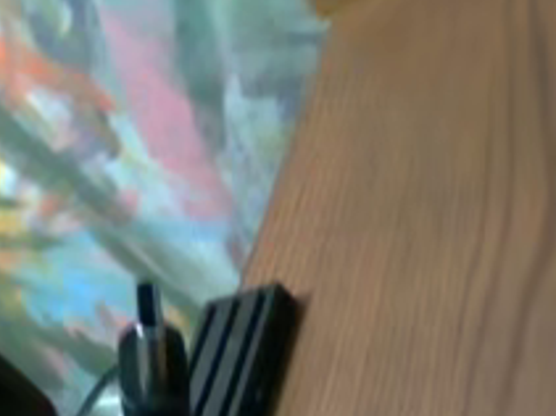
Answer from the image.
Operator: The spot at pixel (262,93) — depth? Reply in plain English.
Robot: The distance from the camera to the spot at pixel (262,93) is 0.922 m.
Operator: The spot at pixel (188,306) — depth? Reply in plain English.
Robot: The distance from the camera to the spot at pixel (188,306) is 1.233 m.
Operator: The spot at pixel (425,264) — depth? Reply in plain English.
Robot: The distance from the camera to the spot at pixel (425,264) is 0.480 m.
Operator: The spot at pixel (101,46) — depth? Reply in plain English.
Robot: The distance from the camera to the spot at pixel (101,46) is 0.929 m.
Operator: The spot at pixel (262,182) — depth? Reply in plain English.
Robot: The distance from the camera to the spot at pixel (262,182) is 1.017 m.
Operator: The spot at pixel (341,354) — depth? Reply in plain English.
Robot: The distance from the camera to the spot at pixel (341,354) is 0.471 m.
